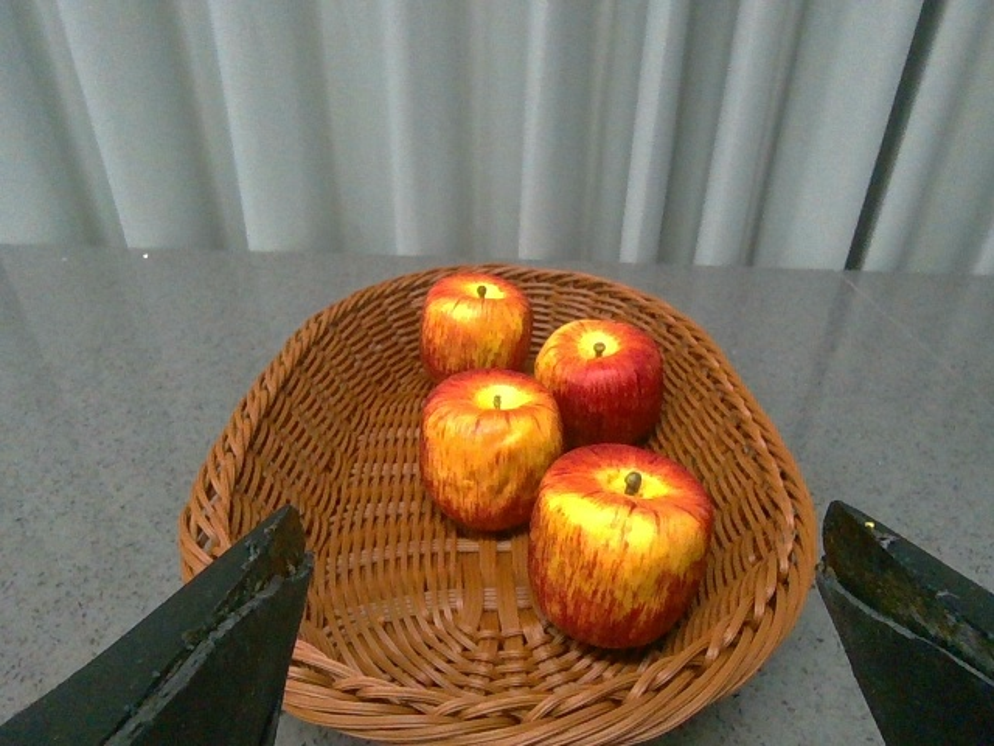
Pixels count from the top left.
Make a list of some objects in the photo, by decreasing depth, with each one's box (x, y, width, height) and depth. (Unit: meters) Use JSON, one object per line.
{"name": "red yellow apple", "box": [419, 272, 114, 110], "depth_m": 0.349}
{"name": "red yellow apple", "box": [534, 319, 131, 129], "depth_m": 0.306}
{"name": "red yellow apple", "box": [419, 368, 143, 164], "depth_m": 0.260}
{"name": "brown wicker basket", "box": [179, 264, 638, 482], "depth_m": 0.243}
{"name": "red yellow apple", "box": [528, 444, 185, 204], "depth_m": 0.202}

